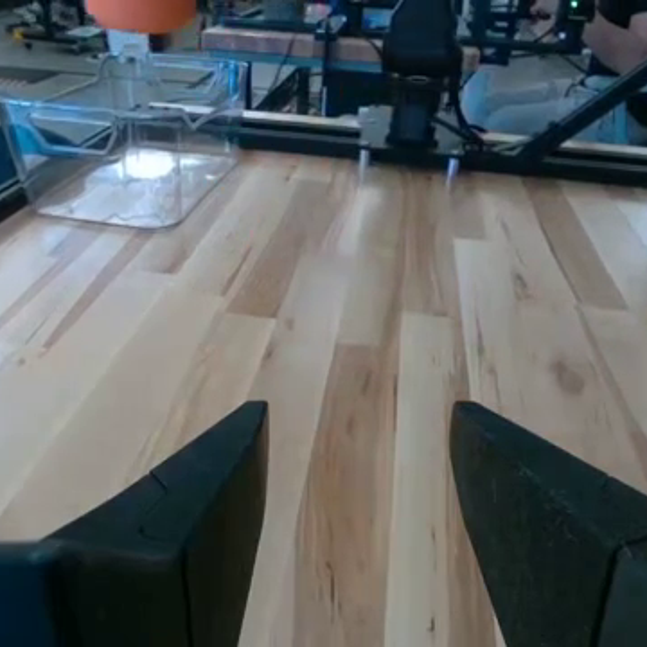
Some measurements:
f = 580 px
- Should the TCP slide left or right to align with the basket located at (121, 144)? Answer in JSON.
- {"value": "left"}
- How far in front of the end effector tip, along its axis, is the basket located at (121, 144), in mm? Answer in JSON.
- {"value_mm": 412}
